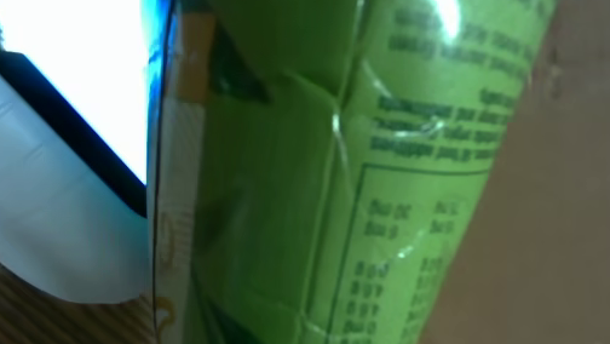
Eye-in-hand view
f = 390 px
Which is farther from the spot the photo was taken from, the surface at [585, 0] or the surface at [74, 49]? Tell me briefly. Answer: The surface at [585, 0] sits farther back.
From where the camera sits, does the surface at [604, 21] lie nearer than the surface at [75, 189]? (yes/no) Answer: no
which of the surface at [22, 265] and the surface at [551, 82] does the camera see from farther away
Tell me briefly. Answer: That would be the surface at [551, 82].
